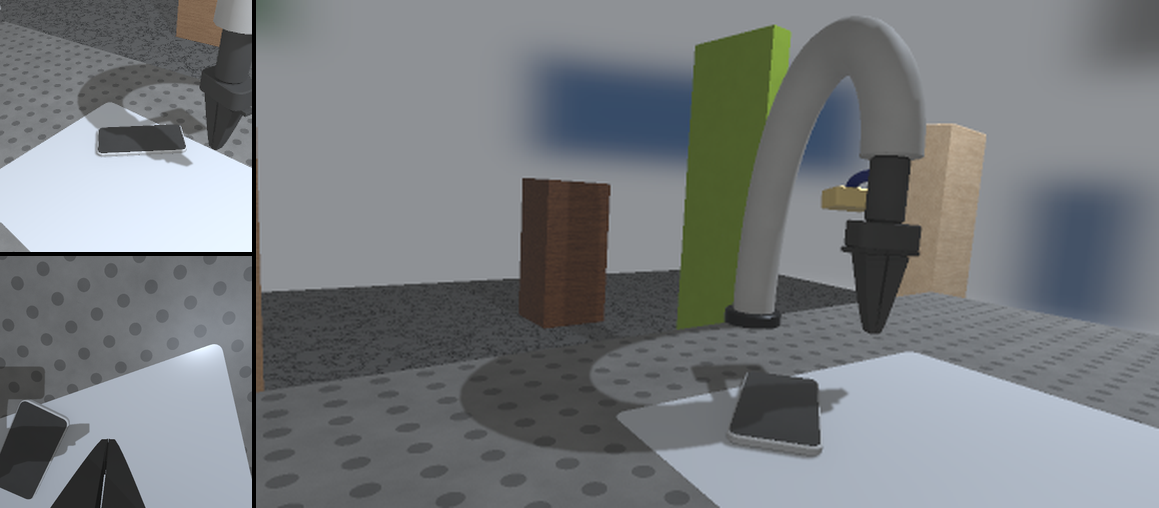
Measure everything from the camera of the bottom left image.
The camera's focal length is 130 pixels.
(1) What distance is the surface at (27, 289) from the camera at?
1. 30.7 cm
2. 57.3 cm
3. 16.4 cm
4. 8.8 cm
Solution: 3.
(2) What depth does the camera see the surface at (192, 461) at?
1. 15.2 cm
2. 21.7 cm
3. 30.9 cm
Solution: 2.
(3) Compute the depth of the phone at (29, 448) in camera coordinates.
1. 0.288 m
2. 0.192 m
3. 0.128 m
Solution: 2.
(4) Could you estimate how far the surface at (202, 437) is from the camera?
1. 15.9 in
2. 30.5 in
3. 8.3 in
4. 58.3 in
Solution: 3.
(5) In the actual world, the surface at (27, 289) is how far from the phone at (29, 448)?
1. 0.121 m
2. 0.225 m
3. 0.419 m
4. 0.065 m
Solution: 2.
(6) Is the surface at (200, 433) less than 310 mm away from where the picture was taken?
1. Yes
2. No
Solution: 1.
